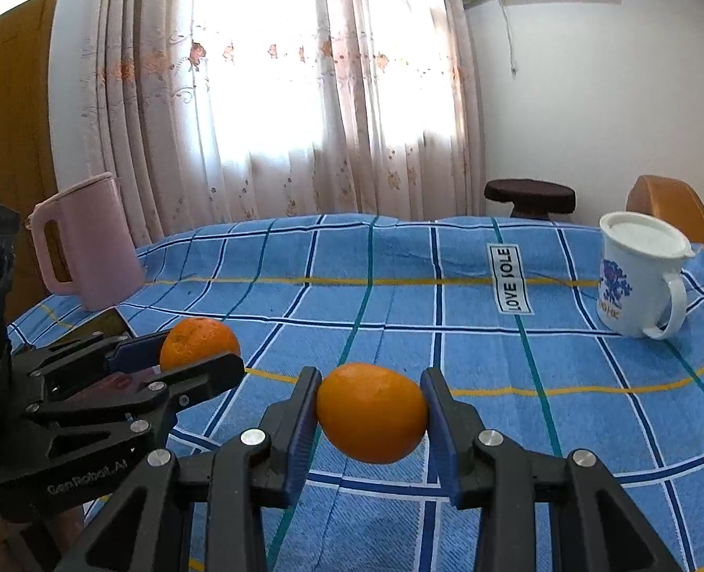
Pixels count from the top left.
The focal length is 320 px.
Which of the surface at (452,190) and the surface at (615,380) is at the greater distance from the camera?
surface at (452,190)
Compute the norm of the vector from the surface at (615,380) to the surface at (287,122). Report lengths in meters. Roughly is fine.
1.38
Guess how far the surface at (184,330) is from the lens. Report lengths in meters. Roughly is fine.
0.15
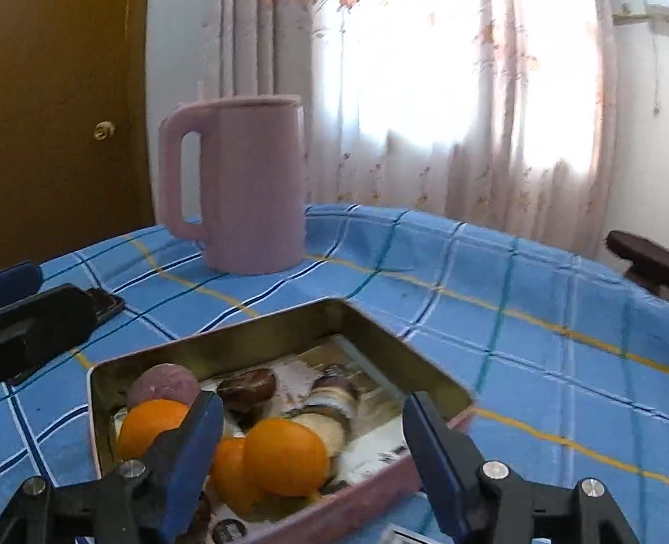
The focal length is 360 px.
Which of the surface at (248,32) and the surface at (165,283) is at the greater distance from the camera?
surface at (248,32)
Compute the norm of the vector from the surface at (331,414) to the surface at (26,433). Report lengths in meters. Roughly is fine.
0.22
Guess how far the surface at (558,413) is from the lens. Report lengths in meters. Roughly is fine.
0.22
